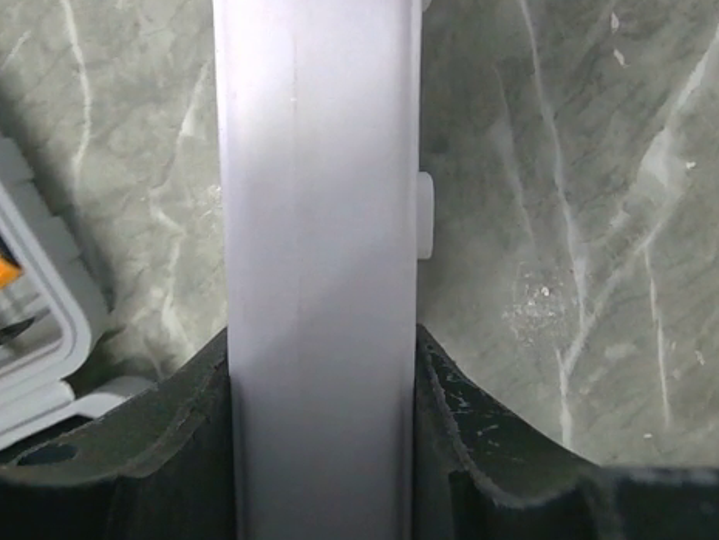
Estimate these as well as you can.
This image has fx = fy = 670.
The surface at 656,296 and the surface at 560,138: distance? Approx. 5.5 cm.
Range to the surface at 656,296? Approx. 19.2 cm.
Is the surface at 16,59 nearer than 10 cm to the camera or not? (yes/no) No.
Tell me how far it is between the surface at 447,3 and the surface at 424,334. Approx. 9.4 cm.
What's the distance between the surface at 16,59 and the surface at 293,361? Approx. 14.3 cm.
So is the surface at 630,41 further from the camera than 38 cm, would you say? (yes/no) No.
